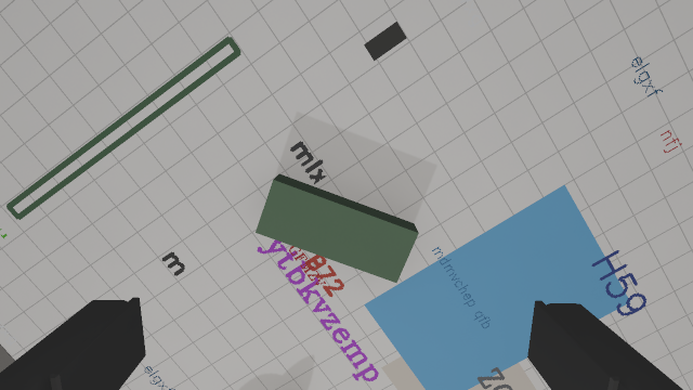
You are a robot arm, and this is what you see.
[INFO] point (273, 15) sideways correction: Left: 2.5 centimetres.
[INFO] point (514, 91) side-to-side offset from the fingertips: Right: 7.0 centimetres.
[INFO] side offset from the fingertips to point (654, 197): Right: 13.3 centimetres.
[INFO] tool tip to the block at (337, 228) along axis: 5.7 centimetres.
